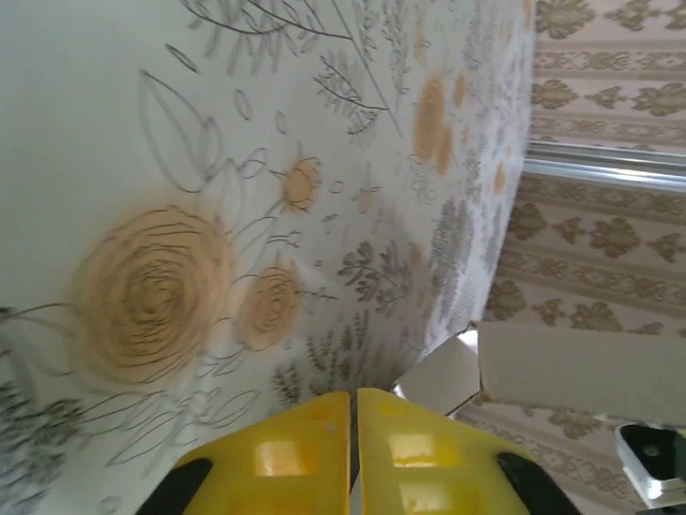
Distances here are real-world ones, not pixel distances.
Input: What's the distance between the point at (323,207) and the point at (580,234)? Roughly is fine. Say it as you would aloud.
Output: sixty-six centimetres
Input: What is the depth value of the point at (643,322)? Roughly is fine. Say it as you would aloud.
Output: sixty-one centimetres
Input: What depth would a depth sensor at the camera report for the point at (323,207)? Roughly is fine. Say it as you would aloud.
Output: fourteen centimetres
